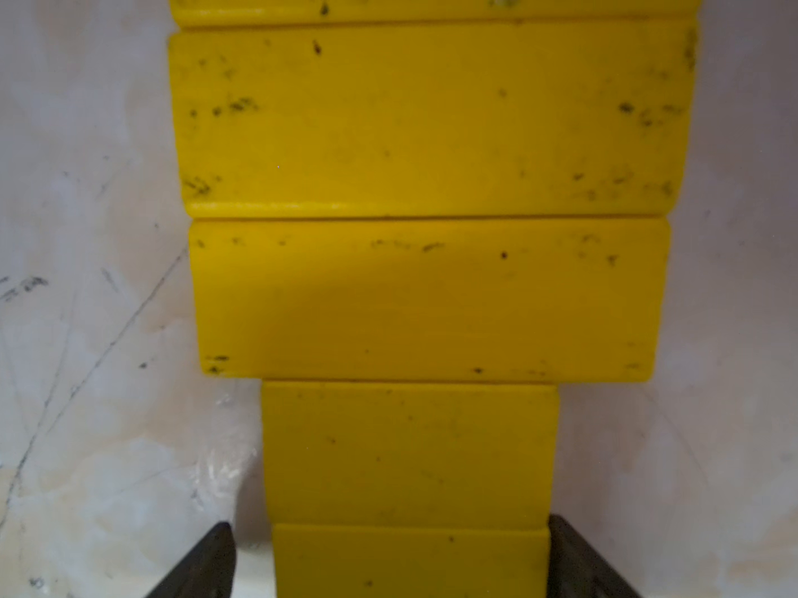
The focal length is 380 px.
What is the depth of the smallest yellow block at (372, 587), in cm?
8.4
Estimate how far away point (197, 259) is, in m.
0.073
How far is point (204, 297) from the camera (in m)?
0.074
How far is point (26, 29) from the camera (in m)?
0.084
